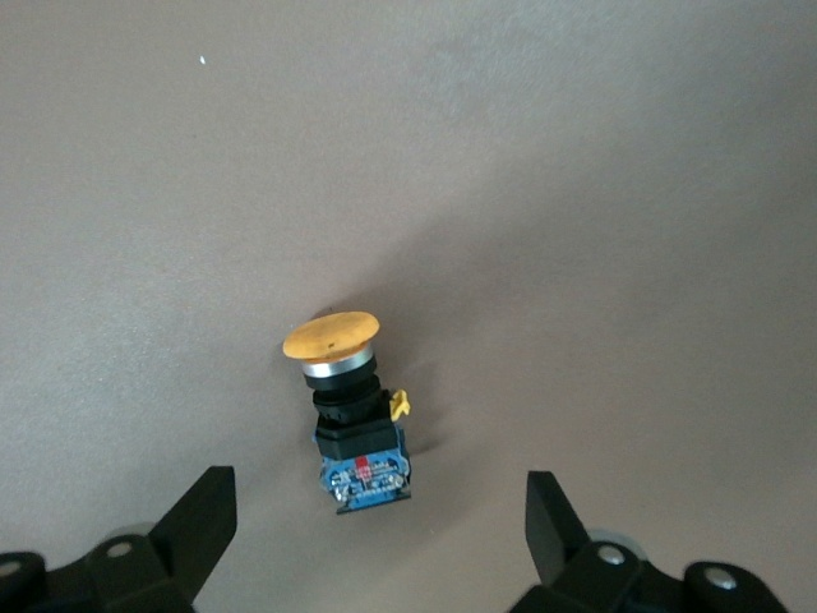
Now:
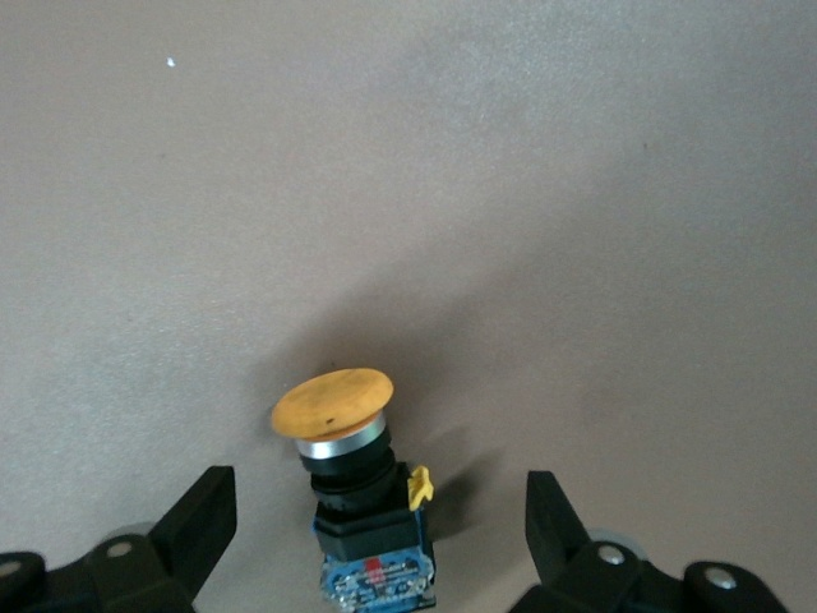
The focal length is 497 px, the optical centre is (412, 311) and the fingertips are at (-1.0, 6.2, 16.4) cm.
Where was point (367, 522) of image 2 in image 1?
[357, 429]
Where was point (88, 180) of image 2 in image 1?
[132, 155]
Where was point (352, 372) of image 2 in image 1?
[346, 314]
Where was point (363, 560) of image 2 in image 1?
[354, 459]
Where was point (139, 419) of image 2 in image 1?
[171, 353]
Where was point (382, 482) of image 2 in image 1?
[369, 398]
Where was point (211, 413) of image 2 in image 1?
[230, 348]
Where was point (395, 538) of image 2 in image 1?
[379, 442]
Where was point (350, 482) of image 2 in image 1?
[344, 396]
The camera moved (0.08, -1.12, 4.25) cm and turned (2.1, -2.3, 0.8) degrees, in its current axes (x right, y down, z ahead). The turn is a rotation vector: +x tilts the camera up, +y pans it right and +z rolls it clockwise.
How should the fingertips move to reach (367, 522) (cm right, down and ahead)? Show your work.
Same point in image 1: (357, 429)
Lens distortion: small
Corrected for the turn = (357, 429) rotated by (-2.1, 2.3, -0.8) degrees = (378, 449)
Parallax in y = 449 - 522 = -73 px
Pixels from centre = 449 - 311 = 138 px
Depth = (focal length × move down - pixels from centre × move ahead) / parallax = (497 × (-1.12) - 138 × 4.25) / (-73) = (-556.64 - 586.5) / (-73) = -1143.14 / (-73) = 15.7 cm
Right of the camera = (x - centre x) × depth / focal length = (367 - 412) × 15.7 / 497 = -1.4 cm
Down from the camera = (y - centre y) × depth / focal length = (522 - 311) × 15.7 / 497 = 6.7 cm
Offset = (right, down, depth) - fingertips = (-1.4, 6.7, 15.7) - (-1.0, 6.2, 16.4) = (-0.4, 0.5, -0.7) cm
Between the fingers? yes
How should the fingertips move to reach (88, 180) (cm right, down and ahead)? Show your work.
Same point in image 1: (132, 155)
Lens distortion: small
Corrected for the turn = (132, 155) rotated by (-2.1, 2.3, -0.8) degrees = (159, 182)
Parallax in x = 159 - 88 = 71 px
Pixels from centre = 159 - 412 = -253 px
Depth = (focal length × move right - pixels from centre × move ahead) / parallax = (497 × 0.08 - (-253) × 4.25) / 71 = (39.76 - (-1075.25)) / 71 = 1115.01 / 71 = 15.7 cm
Right of the camera = (x - centre x) × depth / focal length = (88 - 412) × 15.7 / 497 = -10.2 cm
Down from the camera = (y - centre y) × depth / focal length = (180 - 311) × 15.7 / 497 = -4.1 cm
Offset = (right, down, depth) - fingertips = (-10.2, -4.1, 15.7) - (-1.0, 6.2, 16.4) = (-9.2, -10.3, -0.7) cm
Between the fingers? no
